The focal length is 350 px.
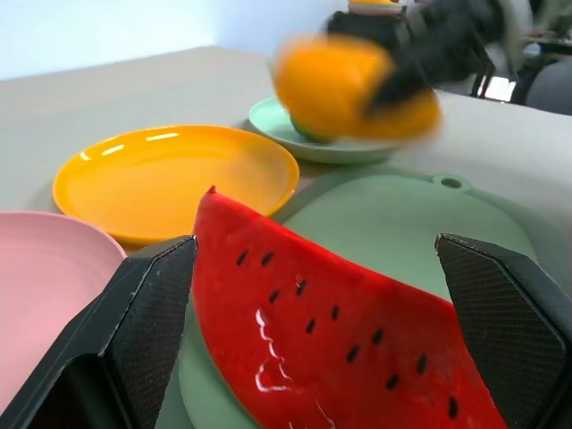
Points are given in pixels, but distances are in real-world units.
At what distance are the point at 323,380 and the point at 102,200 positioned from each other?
0.234 meters

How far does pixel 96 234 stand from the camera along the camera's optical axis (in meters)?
0.218

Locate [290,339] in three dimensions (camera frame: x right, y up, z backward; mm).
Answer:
(2, -48, -138)

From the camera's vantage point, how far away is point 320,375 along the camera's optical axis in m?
0.131

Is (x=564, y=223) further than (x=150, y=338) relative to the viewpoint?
Yes

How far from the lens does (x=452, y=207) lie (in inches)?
11.77

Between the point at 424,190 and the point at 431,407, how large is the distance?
0.807 feet

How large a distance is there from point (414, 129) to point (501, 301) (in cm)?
18.2

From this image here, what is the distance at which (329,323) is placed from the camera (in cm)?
12.7

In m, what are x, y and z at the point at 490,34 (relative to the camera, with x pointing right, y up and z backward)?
(0.124, 0.111, -0.211)

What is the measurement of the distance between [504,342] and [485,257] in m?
0.018

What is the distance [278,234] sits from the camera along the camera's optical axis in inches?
5.46

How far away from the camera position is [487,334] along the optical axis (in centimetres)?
7.7

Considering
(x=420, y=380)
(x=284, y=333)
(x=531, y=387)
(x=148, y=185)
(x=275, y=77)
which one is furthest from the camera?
(x=148, y=185)

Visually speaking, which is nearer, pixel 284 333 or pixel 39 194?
pixel 284 333

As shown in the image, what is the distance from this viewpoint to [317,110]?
0.228 meters

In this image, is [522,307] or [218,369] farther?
[218,369]

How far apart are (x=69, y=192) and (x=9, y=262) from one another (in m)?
0.079

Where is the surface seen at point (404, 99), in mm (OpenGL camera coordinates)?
(73, 72, -217)

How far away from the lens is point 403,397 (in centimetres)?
10.9

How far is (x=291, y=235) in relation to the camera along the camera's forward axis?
13.7 cm

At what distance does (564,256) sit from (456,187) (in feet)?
0.356

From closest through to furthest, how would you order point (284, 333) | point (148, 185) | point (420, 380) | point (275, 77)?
point (420, 380)
point (284, 333)
point (275, 77)
point (148, 185)
